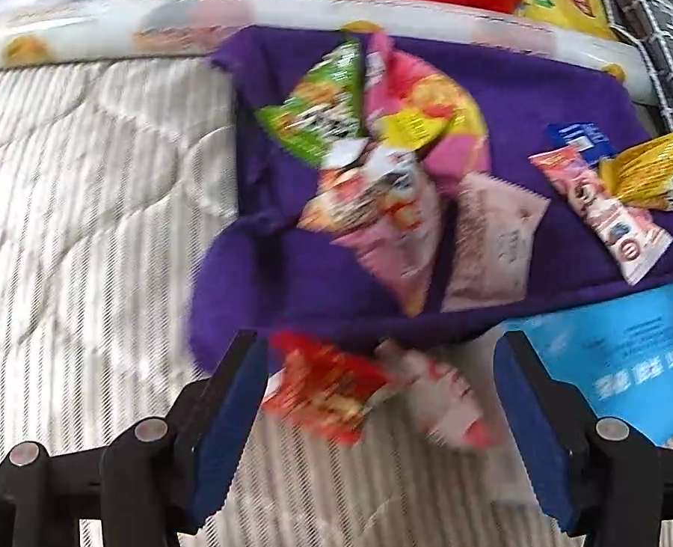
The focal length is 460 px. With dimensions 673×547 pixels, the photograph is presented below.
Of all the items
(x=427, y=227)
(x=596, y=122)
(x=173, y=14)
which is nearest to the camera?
(x=427, y=227)

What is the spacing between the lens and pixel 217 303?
0.197 metres

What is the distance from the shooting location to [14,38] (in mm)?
234

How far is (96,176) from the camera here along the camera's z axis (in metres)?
0.250

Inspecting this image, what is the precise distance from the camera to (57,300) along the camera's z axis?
0.715 ft

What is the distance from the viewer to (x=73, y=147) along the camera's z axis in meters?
0.254

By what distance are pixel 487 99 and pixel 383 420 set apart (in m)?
0.250

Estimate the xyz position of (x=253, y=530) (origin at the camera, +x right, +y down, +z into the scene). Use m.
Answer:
(-0.042, 0.122, 0.192)

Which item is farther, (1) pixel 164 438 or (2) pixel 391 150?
(2) pixel 391 150

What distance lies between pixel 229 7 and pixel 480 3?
215mm

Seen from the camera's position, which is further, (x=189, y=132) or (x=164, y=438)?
(x=189, y=132)

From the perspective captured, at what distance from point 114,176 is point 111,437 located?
15.1cm

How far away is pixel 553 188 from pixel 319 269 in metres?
0.185

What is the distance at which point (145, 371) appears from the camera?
0.214 meters

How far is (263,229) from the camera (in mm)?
221

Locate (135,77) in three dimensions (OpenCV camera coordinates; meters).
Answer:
(-0.147, -0.135, 0.285)

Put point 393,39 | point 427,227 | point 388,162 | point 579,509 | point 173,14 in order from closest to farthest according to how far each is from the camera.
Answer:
point 579,509 < point 388,162 < point 427,227 < point 173,14 < point 393,39

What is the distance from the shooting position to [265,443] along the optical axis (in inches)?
8.33

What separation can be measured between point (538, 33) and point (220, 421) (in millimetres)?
369

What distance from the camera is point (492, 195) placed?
24.8 cm

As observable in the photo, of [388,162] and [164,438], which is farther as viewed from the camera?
[388,162]

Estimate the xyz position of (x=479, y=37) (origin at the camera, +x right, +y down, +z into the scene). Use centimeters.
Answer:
(10.7, -17.9, 30.5)

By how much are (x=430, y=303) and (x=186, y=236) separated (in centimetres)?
14.0
